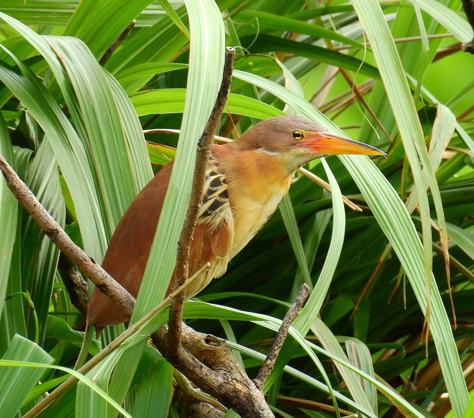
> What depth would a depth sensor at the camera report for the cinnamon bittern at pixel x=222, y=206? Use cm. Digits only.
50.8
